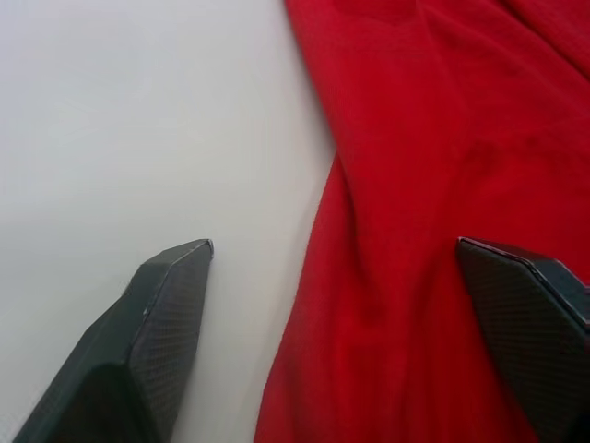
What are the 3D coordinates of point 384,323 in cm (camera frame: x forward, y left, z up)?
(8.3, -2.1, -2.3)

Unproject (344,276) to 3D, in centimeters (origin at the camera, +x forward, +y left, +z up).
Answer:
(8.9, -1.2, -1.4)

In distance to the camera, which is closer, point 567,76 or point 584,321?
point 584,321

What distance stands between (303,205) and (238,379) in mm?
51

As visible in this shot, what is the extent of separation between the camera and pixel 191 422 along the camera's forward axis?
0.276 feet

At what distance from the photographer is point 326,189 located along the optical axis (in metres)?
0.106

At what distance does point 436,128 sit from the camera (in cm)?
11.4

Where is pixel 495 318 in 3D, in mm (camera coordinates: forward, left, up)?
(79, -44, -21)

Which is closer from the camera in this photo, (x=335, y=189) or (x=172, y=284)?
(x=172, y=284)

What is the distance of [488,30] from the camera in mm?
143

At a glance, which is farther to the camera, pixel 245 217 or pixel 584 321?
pixel 245 217

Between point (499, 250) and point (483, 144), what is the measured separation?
0.158ft

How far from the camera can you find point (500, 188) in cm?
10.9

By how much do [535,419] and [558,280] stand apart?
0.027m

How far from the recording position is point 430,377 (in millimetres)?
81

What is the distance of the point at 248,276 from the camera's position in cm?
10.0

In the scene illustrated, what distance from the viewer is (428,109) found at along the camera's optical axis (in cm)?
11.8

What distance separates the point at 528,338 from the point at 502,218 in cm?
4.5

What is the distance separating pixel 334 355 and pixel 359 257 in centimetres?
2.5

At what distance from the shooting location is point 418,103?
0.390 ft

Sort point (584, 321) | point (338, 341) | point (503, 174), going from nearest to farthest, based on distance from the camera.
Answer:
point (584, 321) → point (338, 341) → point (503, 174)

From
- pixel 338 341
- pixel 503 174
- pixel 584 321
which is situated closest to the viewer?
pixel 584 321

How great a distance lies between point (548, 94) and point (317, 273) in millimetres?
109
